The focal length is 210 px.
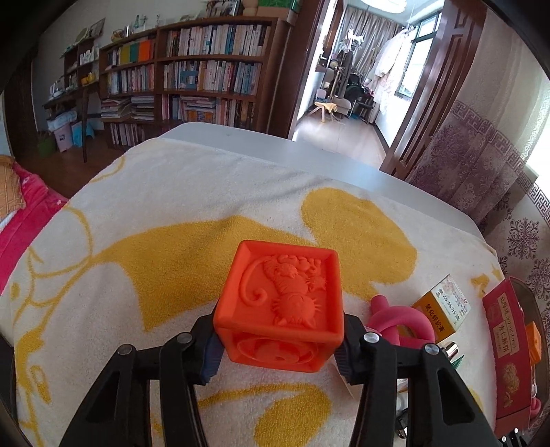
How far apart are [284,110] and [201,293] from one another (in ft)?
4.505

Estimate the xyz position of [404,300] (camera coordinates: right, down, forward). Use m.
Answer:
(0.127, 0.058, 0.181)

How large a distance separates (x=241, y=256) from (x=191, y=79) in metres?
1.465

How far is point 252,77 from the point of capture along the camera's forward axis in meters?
0.928

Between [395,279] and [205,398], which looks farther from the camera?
[395,279]

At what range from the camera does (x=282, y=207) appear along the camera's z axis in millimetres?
232

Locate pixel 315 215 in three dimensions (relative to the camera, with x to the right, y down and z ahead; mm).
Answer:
(42, -30, 235)

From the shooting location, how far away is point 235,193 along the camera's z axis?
0.235 metres

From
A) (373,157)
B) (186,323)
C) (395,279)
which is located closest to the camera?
(186,323)

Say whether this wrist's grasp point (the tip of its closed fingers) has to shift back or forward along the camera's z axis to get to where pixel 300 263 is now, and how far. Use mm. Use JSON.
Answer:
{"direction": "back", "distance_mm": 25}

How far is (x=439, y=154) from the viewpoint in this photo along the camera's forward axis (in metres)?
0.428

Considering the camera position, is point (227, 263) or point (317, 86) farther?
point (317, 86)

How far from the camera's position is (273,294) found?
9.2 centimetres

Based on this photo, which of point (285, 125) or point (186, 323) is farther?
point (285, 125)

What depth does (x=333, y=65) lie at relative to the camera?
8.670ft

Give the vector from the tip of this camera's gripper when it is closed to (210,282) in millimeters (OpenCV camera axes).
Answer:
(-52, -4, 25)

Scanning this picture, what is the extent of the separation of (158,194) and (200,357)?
0.201 metres

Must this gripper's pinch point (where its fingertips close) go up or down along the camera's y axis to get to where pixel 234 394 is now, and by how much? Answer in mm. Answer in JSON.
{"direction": "down", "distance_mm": 60}

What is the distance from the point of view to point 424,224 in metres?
0.289

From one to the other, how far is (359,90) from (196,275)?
14.447ft

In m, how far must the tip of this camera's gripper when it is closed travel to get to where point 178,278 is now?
0.081

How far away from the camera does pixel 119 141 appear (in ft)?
4.612

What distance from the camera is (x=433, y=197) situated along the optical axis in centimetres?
40.0

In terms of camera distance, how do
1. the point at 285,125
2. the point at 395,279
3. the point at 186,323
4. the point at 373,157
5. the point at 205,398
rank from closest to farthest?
the point at 205,398
the point at 186,323
the point at 395,279
the point at 285,125
the point at 373,157

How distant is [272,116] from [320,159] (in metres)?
1.107

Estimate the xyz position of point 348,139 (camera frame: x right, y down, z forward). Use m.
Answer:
(0.983, -1.438, 2.598)

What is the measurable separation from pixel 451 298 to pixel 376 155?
2.854 metres
